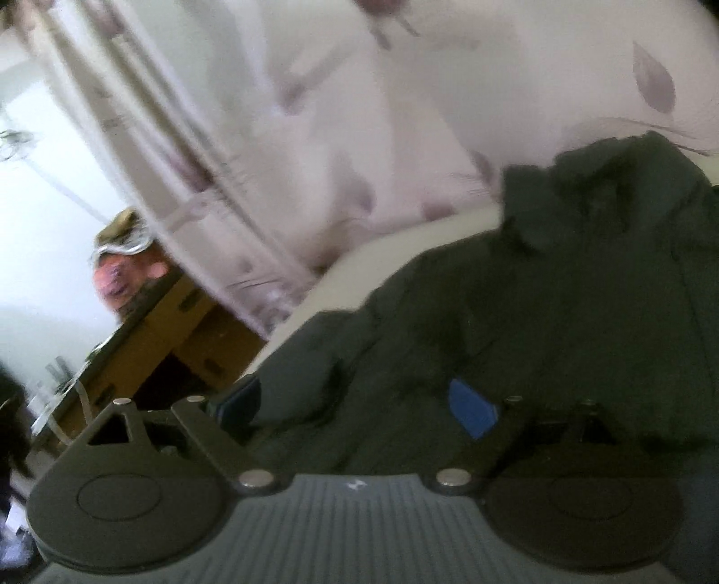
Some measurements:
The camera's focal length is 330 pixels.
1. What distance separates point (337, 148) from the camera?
20.0 inches.
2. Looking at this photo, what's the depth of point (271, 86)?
17.9 inches.
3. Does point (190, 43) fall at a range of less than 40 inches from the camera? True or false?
True.
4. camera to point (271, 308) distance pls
41.1 inches.
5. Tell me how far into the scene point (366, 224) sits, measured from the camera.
24.7 inches.
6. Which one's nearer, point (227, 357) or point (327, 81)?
Point (327, 81).
